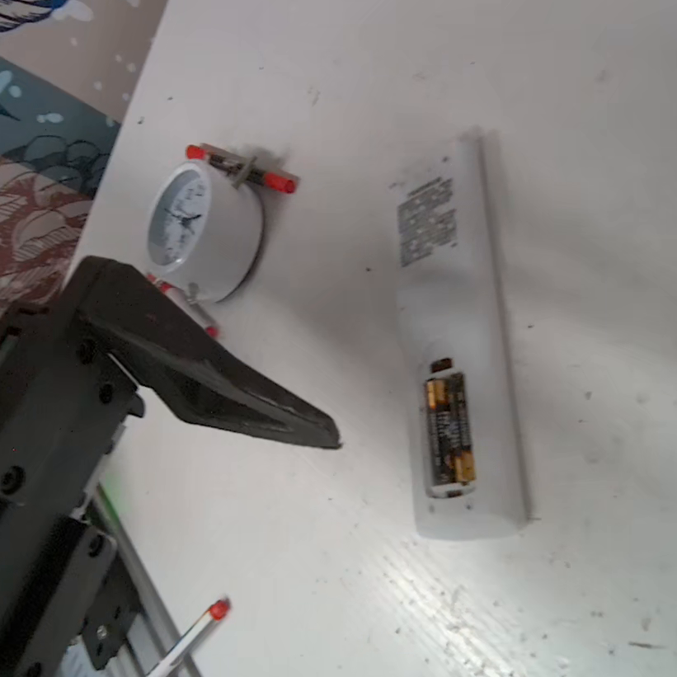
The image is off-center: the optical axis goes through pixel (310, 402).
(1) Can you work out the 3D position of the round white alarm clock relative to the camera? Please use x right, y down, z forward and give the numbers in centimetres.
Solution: [-7.2, -10.3, 36.3]
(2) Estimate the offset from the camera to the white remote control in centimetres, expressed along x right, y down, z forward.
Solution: [6.4, -4.1, 26.1]
